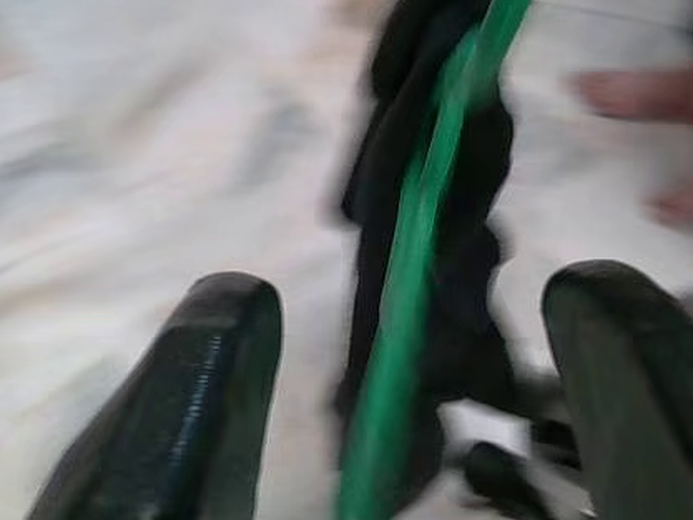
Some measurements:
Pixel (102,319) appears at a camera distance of 89.2 centimetres.
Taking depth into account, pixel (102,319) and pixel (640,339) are 89.4 centimetres apart.
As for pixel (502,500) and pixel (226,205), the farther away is pixel (226,205).
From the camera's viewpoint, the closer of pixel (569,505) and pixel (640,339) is pixel (640,339).
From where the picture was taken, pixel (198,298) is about 8.4 centimetres away.
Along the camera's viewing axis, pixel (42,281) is 90.9 centimetres out.
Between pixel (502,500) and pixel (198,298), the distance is 74.5 centimetres.
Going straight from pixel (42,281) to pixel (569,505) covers 71.8 centimetres.
